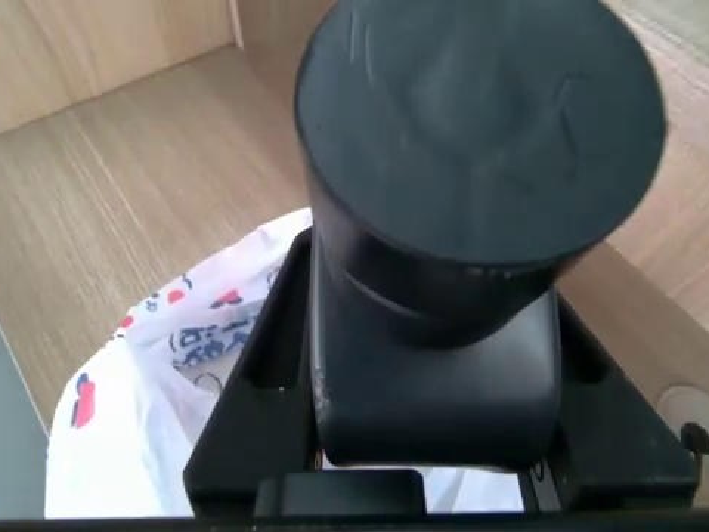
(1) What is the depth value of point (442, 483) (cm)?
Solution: approx. 32.8 centimetres
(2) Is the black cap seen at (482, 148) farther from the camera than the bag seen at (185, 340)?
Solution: no
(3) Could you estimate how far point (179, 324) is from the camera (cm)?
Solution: approx. 33.9 centimetres
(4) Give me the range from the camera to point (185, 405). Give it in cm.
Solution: approx. 29.8 centimetres
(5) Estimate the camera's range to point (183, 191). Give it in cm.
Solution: approx. 46.1 centimetres
